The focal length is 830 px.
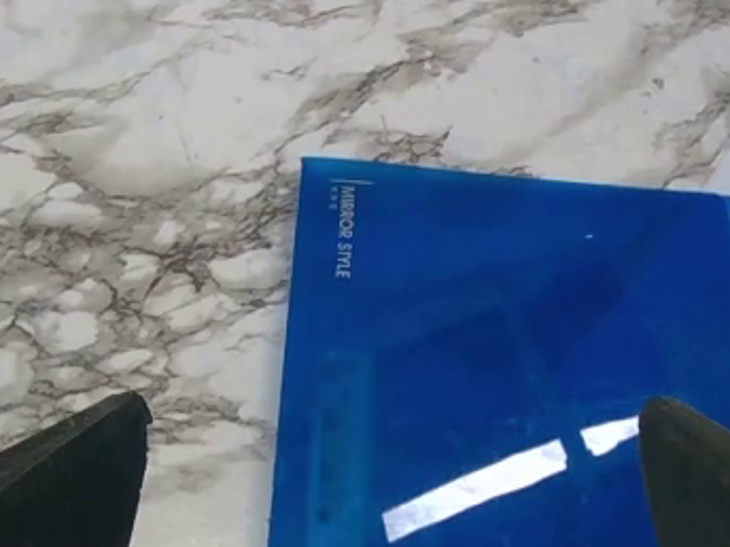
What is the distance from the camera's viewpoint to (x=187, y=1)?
1.692 feet

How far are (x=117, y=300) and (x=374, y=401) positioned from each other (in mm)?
140

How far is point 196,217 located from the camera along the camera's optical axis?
0.450 metres

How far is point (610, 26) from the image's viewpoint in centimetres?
51.1

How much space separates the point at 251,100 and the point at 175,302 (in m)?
0.130

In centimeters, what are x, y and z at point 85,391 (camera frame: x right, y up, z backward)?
(-13.4, -5.7, -40.9)

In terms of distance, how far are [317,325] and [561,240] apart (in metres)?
0.139

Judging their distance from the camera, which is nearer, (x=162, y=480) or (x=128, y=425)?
(x=128, y=425)

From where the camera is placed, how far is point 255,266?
439mm

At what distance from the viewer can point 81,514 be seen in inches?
4.81

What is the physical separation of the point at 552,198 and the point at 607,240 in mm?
38

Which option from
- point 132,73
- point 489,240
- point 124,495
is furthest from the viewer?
point 132,73

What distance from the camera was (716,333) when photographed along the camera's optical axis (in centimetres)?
41.8

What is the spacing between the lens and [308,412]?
0.399m

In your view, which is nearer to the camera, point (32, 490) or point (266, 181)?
point (32, 490)

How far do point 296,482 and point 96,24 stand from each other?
30.0 cm

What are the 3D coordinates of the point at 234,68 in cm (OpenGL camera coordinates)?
(-7.5, 11.8, -49.4)

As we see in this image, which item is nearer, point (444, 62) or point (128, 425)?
point (128, 425)

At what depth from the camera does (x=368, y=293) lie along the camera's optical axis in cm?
41.9

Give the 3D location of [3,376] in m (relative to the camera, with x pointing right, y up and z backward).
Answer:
(-0.174, -0.050, -0.412)

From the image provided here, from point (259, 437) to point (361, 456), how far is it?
0.163 ft

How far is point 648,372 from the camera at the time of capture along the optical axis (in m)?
0.410

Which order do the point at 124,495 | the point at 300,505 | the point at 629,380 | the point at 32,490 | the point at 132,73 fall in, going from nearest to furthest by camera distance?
the point at 32,490 → the point at 124,495 → the point at 300,505 → the point at 629,380 → the point at 132,73
